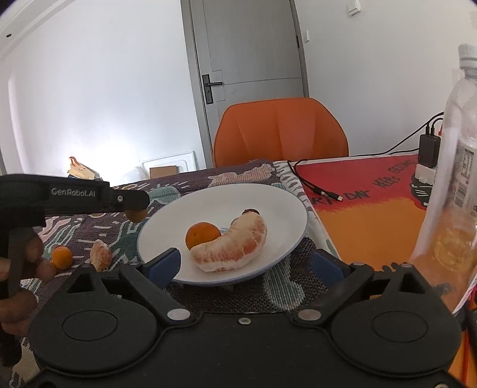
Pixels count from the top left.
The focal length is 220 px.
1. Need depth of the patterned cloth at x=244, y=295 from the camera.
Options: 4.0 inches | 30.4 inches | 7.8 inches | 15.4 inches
7.8 inches
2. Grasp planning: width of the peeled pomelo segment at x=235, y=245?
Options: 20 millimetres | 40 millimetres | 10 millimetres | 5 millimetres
40 millimetres
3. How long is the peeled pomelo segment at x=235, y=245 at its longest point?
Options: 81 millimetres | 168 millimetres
81 millimetres
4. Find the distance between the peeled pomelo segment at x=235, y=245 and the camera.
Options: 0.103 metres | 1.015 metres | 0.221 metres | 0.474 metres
0.221 metres
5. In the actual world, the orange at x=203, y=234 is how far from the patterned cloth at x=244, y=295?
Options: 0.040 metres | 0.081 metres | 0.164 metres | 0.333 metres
0.081 metres
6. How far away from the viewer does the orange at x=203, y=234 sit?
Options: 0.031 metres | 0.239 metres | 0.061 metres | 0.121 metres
0.239 metres
